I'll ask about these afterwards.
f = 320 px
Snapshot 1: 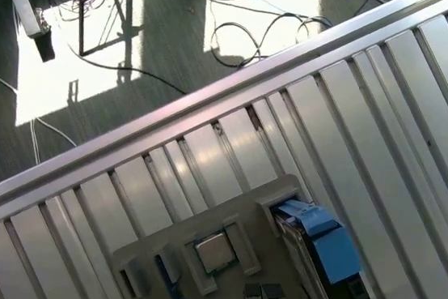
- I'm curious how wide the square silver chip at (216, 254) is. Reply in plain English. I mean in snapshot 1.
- The span of the square silver chip at (216, 254) from edge to edge is 3.2 centimetres.
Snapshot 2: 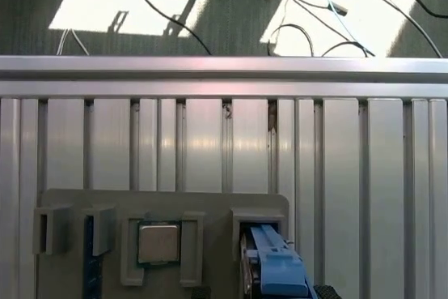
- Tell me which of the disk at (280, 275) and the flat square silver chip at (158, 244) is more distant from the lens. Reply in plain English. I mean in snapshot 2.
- Out of the disk at (280, 275) and the flat square silver chip at (158, 244), the one further from the camera is the flat square silver chip.
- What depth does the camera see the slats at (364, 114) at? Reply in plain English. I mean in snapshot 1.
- The z-distance from the camera to the slats at (364, 114) is 34.2 centimetres.
